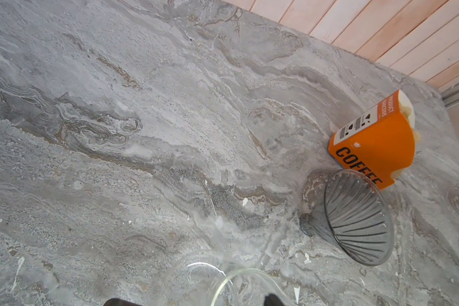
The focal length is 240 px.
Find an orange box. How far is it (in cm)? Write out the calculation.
Position in the image: (372, 145)
Edges: (362, 115), (400, 171)
Span in pixels = √((400 - 362)² + (171 - 115)²) = 68 px
Real span ≈ 10.2 cm
Depth = focal length × real span / span in pixels = 240 × 10.2 / 68 = 36.0 cm
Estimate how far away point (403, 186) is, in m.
0.48
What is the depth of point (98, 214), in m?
0.28
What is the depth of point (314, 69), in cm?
50.2
